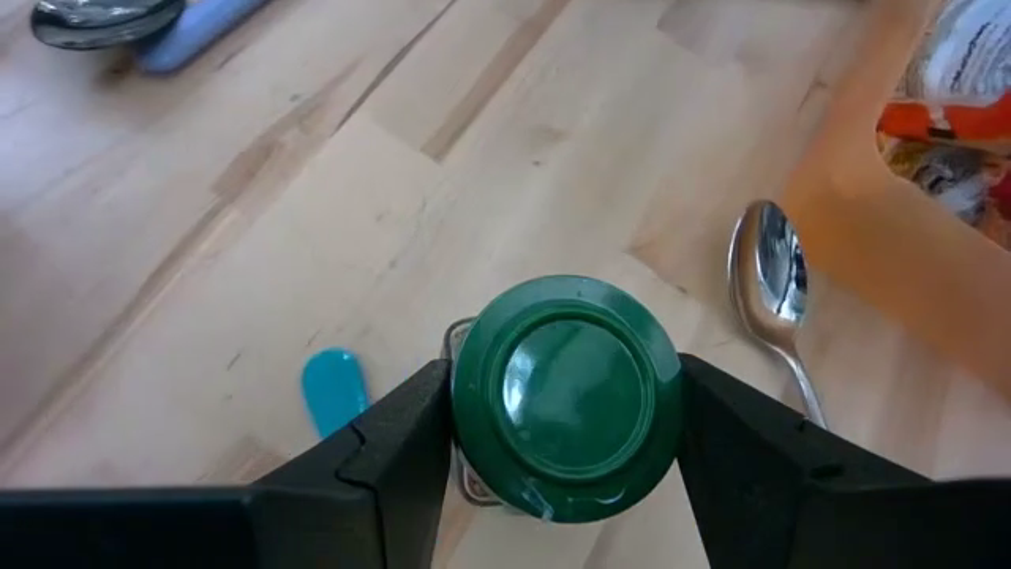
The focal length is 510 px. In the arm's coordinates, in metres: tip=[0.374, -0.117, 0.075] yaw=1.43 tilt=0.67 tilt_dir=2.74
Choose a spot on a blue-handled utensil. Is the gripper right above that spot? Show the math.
Blue-handled utensil: at (334, 389)
Going straight down, the gripper lands at: (557, 379)
Gap right in the picture ≈ -0.057 m
Gap up in the picture ≈ 0.005 m
Picture right, in the arm's axes = (cos(yaw), sin(yaw)) = (cos(1.43), sin(1.43)) = (0.140, 0.990)
Picture up, in the arm's axes = (-sin(yaw), cos(yaw)) = (-0.990, 0.140)
Move = gap right × picture right + gap up × picture up = -0.057 × (0.140, 0.990) + 0.005 × (-0.990, 0.140) = (-0.013, -0.056) m
New position = tip + move = (0.374, -0.117) + (-0.013, -0.056) = (0.361, -0.173) m
Length of the move = √((-0.013)² + (-0.056)²) = 0.057 m
Lined up (within 0.02 m)? 0.057 ≥ 0.02, so no
